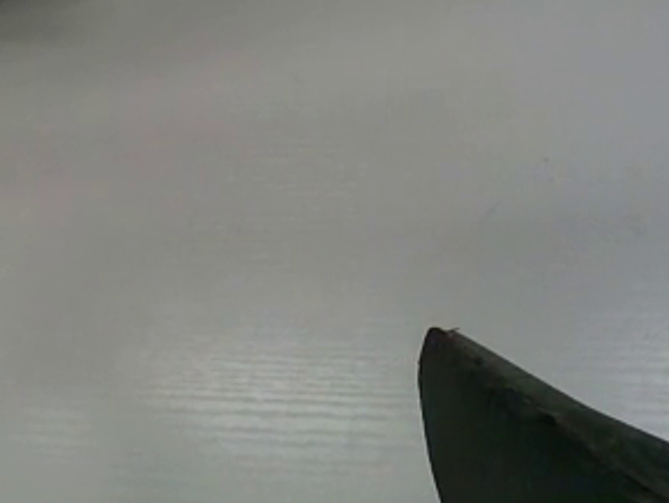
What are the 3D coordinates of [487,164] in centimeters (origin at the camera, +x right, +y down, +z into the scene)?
(5.4, -3.1, 34.0)

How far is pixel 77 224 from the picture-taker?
37.6 centimetres

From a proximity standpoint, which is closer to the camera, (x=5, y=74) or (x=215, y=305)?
(x=215, y=305)

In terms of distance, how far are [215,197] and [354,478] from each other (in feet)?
0.40

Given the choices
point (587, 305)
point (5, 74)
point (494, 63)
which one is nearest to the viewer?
point (587, 305)

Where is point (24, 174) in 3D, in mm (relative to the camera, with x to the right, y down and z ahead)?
(-137, -34, 390)

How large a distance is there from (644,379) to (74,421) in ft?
0.68

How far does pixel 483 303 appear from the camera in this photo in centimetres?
32.8

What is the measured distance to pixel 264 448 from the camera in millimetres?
333

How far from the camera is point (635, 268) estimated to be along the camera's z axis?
12.58 inches

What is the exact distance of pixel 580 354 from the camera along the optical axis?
31.7 centimetres

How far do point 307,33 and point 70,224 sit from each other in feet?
0.42

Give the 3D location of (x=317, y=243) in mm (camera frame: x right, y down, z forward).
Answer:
(-7, -3, 349)

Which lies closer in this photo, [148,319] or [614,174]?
[614,174]

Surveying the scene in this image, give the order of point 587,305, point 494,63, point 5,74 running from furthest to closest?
point 5,74, point 494,63, point 587,305

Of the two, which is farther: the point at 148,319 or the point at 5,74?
the point at 5,74

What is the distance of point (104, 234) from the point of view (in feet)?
1.22

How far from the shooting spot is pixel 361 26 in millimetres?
367

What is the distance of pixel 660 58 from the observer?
335mm

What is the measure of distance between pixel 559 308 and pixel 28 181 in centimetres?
22.5

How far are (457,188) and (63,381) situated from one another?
172 mm

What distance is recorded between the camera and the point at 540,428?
0.350 ft

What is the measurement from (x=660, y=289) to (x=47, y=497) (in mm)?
236
